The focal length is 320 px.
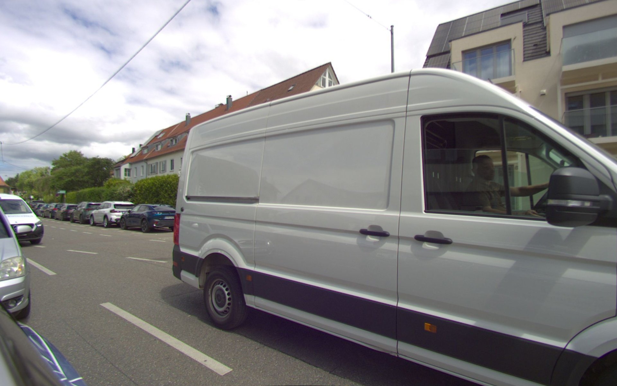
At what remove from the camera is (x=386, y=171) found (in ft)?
8.17

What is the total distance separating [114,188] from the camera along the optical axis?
29373 millimetres

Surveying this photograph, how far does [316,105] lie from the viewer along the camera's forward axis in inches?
121

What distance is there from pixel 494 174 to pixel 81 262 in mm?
9180

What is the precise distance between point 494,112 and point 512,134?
7.0 inches

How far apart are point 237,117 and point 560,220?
315 cm

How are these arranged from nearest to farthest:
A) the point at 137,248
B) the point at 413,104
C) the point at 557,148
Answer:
1. the point at 557,148
2. the point at 413,104
3. the point at 137,248

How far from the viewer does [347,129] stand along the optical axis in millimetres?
2795

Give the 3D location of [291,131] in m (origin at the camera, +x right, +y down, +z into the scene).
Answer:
(-0.12, -0.58, 3.20)

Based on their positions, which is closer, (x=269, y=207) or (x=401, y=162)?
(x=401, y=162)

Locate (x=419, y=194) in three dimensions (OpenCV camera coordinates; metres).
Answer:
(0.81, 0.01, 2.24)

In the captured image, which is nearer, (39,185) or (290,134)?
(290,134)

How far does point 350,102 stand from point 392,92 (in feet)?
1.24

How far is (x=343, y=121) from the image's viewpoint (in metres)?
2.82

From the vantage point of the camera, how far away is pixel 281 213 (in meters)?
3.11

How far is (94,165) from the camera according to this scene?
4678 cm

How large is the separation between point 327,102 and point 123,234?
16.6m

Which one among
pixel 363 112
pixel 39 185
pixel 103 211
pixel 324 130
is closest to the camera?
pixel 363 112

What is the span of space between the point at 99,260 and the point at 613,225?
31.9 ft

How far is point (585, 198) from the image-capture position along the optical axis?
5.65 feet

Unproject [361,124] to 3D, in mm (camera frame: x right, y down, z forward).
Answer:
(489, -548, 2708)

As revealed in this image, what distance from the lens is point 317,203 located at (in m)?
2.88

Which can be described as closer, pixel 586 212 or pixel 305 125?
pixel 586 212
